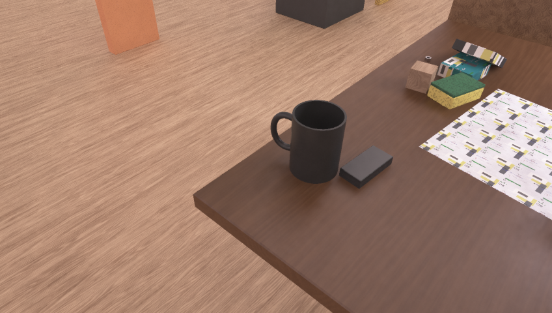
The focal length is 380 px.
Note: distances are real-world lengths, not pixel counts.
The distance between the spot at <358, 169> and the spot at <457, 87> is 31 centimeters.
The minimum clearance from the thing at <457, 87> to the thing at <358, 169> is 22 centimeters.
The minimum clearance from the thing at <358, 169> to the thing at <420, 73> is 24 centimeters.
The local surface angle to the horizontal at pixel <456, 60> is 0°.
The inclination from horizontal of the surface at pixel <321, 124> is 90°.
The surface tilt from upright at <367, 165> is 90°.
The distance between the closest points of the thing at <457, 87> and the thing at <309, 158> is 28 centimeters.
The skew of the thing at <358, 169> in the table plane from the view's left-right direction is 43°.
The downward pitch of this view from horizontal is 40°.
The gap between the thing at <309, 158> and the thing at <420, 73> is 29 centimeters.
